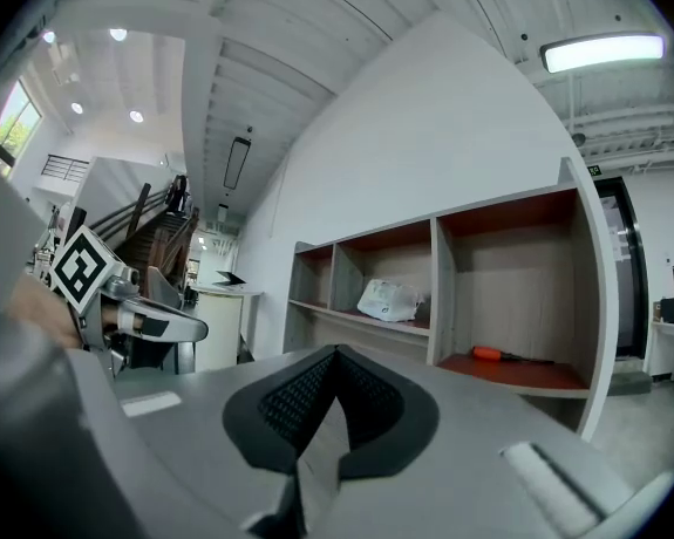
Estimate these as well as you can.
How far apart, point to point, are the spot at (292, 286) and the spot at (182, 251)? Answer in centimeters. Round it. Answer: 416cm.
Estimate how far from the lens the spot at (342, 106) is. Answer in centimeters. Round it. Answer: 100cm.
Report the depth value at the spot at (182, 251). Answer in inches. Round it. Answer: 128in.
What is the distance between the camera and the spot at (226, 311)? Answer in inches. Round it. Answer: 41in.
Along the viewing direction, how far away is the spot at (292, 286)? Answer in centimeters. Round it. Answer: 77cm.
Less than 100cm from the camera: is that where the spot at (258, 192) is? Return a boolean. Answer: False
